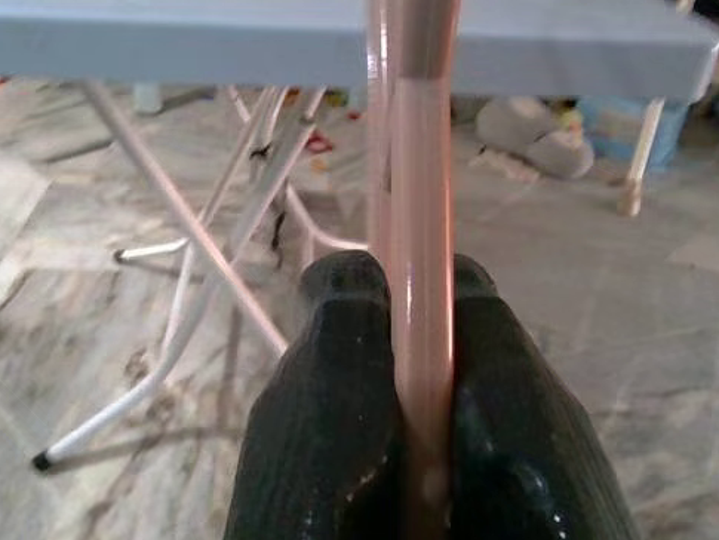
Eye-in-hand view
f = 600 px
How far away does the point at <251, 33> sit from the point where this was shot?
36.6 cm
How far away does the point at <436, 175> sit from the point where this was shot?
6.9 cm
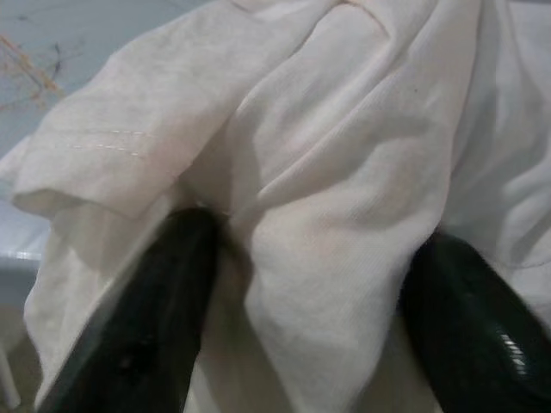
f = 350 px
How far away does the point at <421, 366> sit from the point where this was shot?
7.6 cm
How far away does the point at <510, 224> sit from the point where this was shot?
9.3 cm
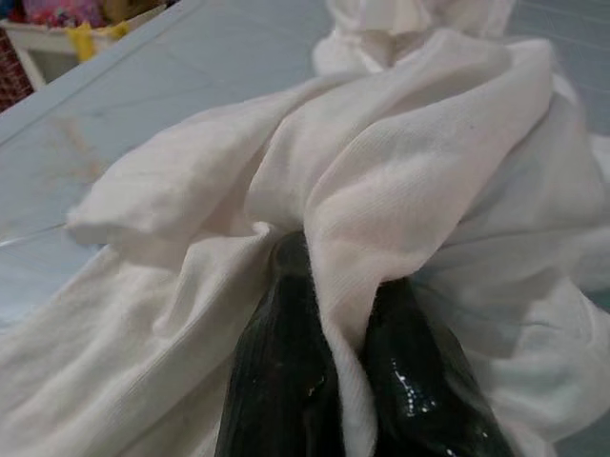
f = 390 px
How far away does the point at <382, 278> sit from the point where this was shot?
6.6 cm
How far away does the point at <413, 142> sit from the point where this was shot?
7.0 cm
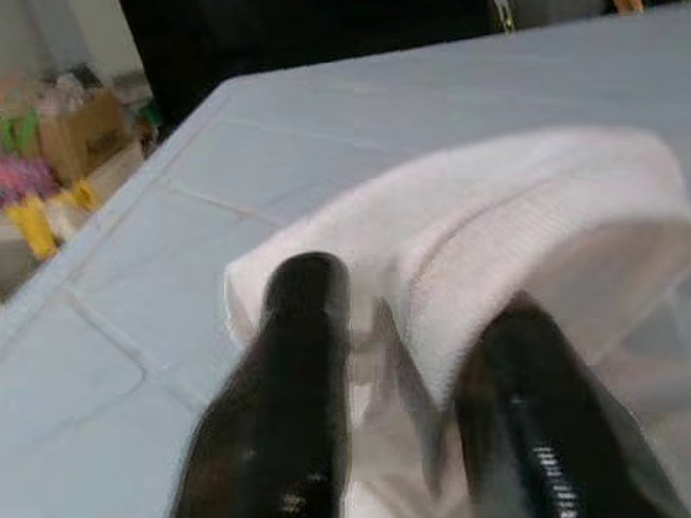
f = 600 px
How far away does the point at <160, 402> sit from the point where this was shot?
21.4 cm
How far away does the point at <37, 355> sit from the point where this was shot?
25.9 cm
